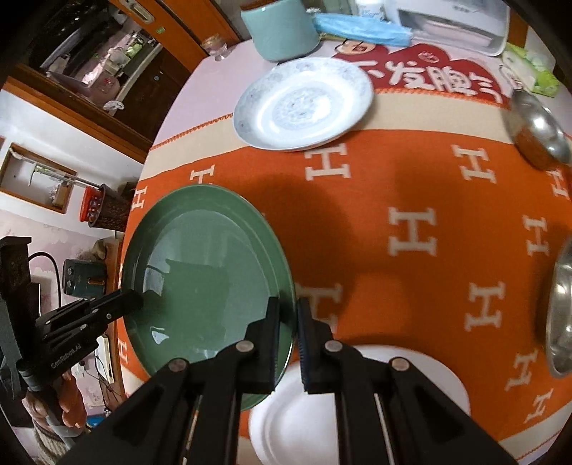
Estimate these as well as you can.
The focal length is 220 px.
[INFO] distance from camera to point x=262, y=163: 24.7 centimetres.
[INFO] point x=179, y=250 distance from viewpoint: 15.7 centimetres.
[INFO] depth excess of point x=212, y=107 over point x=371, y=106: 10.4 centimetres.
